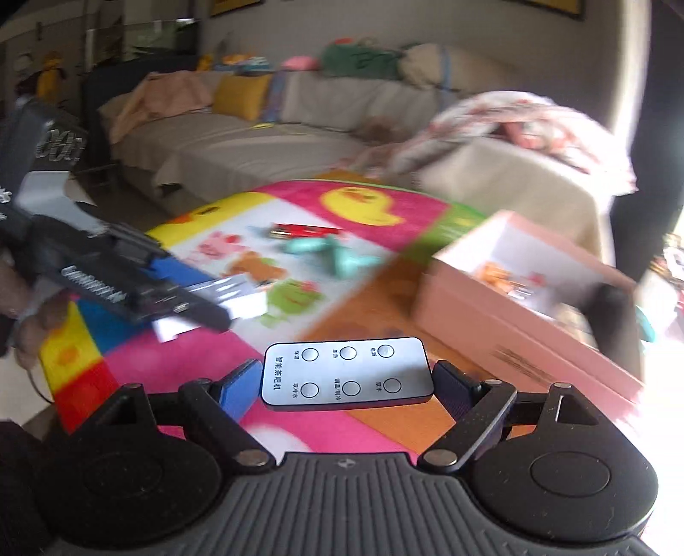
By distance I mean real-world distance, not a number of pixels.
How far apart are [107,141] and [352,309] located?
2.29 meters

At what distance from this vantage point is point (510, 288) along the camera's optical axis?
297 mm

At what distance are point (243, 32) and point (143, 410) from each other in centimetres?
235.8

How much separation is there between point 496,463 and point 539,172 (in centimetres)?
50.9

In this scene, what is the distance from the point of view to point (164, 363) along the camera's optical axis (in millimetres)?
205

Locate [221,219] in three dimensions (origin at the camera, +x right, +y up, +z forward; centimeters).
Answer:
(-15.8, 8.5, 37.8)

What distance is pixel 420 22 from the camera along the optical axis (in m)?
1.01

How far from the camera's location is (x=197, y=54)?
72.99 inches

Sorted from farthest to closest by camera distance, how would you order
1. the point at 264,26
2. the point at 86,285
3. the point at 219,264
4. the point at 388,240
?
the point at 264,26, the point at 388,240, the point at 219,264, the point at 86,285

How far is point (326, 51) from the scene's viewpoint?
109.6 centimetres

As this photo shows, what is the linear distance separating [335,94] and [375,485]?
1.45m

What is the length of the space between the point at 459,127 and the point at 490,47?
86.1cm

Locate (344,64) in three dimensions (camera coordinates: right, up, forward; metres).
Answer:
(-0.004, 0.907, 1.075)

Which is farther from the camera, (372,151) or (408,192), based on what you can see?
(372,151)

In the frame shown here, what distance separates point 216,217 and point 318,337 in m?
0.24

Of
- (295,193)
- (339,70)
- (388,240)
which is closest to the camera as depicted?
(388,240)

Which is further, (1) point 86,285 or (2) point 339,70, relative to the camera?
(2) point 339,70

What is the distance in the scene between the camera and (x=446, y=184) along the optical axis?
0.51 metres

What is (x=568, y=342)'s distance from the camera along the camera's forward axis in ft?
0.57

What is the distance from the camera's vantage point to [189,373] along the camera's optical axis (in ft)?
0.67

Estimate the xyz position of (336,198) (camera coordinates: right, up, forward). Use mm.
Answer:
(-14, 132, 462)

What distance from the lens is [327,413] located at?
0.20 metres
